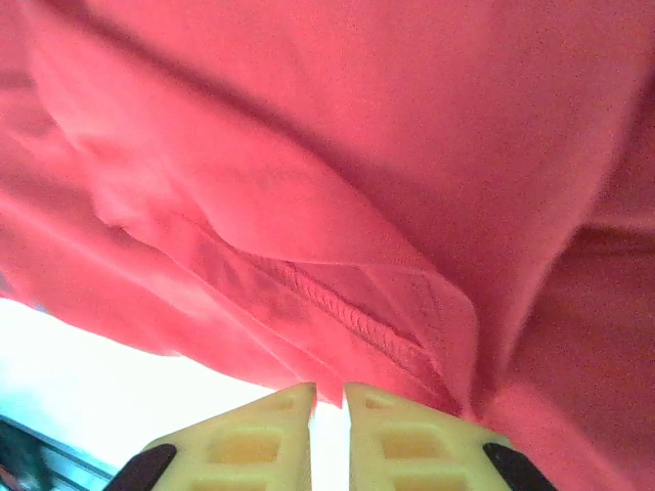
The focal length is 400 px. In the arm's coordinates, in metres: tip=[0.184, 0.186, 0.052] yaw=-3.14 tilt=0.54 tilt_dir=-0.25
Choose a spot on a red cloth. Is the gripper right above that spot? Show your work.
Red cloth: pixel (358, 153)
Where the gripper would land: (377, 347)
Offset right in the picture ≈ -0.010 m
Offset up in the picture ≈ 0.053 m
Picture right, in the arm's axes = (cos(yaw), sin(yaw)) = (cos(-3.14), sin(-3.14)) = (-1.000, -0.002)
Picture up, in the arm's axes = (-sin(yaw), cos(yaw)) = (0.002, -1.000)
Move = offset right × picture right + offset up × picture up = -0.010 × (-1.000, -0.002) + 0.053 × (0.002, -1.000) = (0.010, -0.053) m
Goal = tip + move = (0.184, 0.186) + (0.010, -0.053) = (0.194, 0.133) m
Distance to move = √(0.010² + (-0.053)²) = 0.054 m
Lined up (within 0.02 m)? 0.054 ≥ 0.02, so no
